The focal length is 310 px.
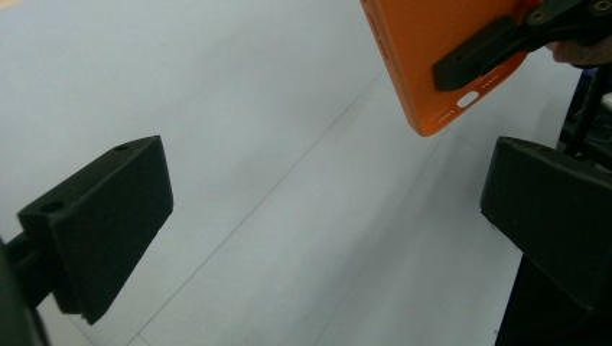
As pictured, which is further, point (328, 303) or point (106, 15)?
point (106, 15)

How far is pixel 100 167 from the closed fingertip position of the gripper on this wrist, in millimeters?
64

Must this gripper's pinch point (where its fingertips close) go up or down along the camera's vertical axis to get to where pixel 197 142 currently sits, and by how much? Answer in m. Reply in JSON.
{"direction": "up", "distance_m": 0.021}

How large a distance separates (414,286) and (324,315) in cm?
7.5

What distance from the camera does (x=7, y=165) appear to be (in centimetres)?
22.0

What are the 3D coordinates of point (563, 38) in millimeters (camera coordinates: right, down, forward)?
(118, -62, 143)

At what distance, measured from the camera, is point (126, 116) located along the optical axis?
257mm

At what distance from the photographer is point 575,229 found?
0.211 ft

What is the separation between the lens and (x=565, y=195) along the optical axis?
66 mm

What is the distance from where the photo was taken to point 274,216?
24.2cm

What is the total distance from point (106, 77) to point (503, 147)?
12.00 inches

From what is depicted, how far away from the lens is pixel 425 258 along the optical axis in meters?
0.250

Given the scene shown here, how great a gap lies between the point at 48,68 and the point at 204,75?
0.415 ft

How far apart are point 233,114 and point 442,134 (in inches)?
8.15

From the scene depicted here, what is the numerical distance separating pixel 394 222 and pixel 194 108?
19.7 centimetres

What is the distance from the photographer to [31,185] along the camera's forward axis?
8.54 inches

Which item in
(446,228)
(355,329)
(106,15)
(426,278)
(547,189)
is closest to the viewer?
(547,189)

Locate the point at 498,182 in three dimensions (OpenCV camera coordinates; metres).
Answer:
(0.051, 0.002, 0.083)

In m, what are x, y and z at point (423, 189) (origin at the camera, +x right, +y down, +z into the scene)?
(0.106, 0.015, 0.281)

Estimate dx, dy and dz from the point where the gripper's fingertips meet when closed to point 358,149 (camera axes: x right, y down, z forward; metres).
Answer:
(0.043, -0.017, 0.179)

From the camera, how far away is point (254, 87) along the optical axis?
298 mm

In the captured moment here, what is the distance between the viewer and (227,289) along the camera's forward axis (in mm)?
212

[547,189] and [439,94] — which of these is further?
[439,94]

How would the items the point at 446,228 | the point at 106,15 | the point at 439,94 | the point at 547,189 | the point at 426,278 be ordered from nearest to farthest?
the point at 547,189
the point at 439,94
the point at 426,278
the point at 446,228
the point at 106,15

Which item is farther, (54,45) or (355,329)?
(54,45)

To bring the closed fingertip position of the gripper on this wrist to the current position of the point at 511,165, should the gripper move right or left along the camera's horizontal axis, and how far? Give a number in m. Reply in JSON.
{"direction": "right", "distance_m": 0.047}

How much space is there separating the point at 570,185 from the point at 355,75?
28.7 centimetres
